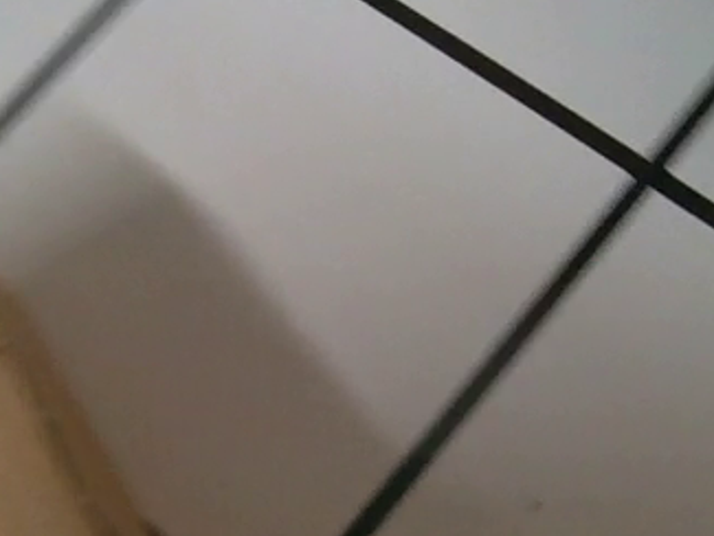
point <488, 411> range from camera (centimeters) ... 14.1
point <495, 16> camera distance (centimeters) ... 16.4
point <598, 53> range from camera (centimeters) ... 16.1
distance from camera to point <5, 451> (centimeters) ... 14.1
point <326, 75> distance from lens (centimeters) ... 16.2
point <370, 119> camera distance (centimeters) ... 15.9
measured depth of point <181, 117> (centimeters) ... 16.1
